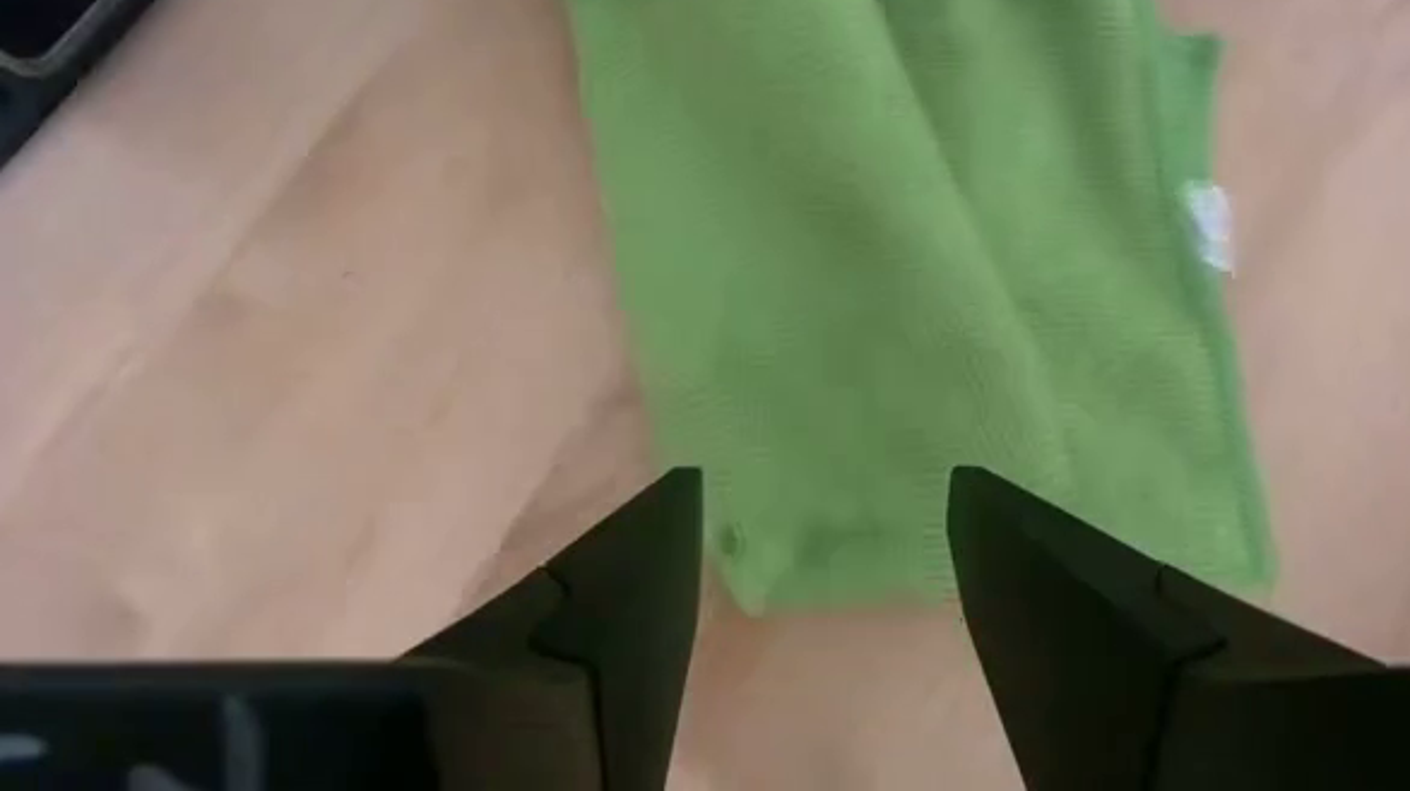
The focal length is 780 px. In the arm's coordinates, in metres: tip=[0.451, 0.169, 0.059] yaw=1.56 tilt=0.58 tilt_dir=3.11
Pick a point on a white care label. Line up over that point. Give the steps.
White care label: pixel (1206, 193)
Where the gripper would land: (810, 511)
Gap right in the image ≈ 0.096 m
Gap up in the image ≈ 0.076 m
Image right, in the arm's axes = (cos(yaw), sin(yaw)) = (cos(1.56), sin(1.56)) = (0.011, 1.000)
Image up, in the arm's axes = (-sin(yaw), cos(yaw)) = (-1.000, 0.011)
Move = gap right × image right + gap up × image up = 0.096 × (0.011, 1.000) + 0.076 × (-1.000, 0.011) = (-0.075, 0.097) m
Goal = tip + move = (0.451, 0.169) + (-0.075, 0.097) = (0.376, 0.266) m
Length of the move = √((-0.075)² + 0.097²) = 0.123 m
Lined up to begin with (within 0.02 m)? 0.123 ≥ 0.02, so no
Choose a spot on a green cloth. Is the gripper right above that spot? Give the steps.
Green cloth: pixel (896, 102)
Where the gripper would land: (810, 511)
Gap right in the image ≈ 0.016 m
Gap up in the image ≈ 0.081 m
Image right, in the arm's axes = (cos(yaw), sin(yaw)) = (cos(1.56), sin(1.56)) = (0.011, 1.000)
Image up, in the arm's axes = (-sin(yaw), cos(yaw)) = (-1.000, 0.011)
Move = gap right × image right + gap up × image up = 0.016 × (0.011, 1.000) + 0.081 × (-1.000, 0.011) = (-0.081, 0.017) m
Goal = tip + move = (0.451, 0.169) + (-0.081, 0.017) = (0.370, 0.186) m
Length of the move = √((-0.081)² + 0.017²) = 0.083 m
Lined up (within 0.02 m)? 0.083 ≥ 0.02, so no
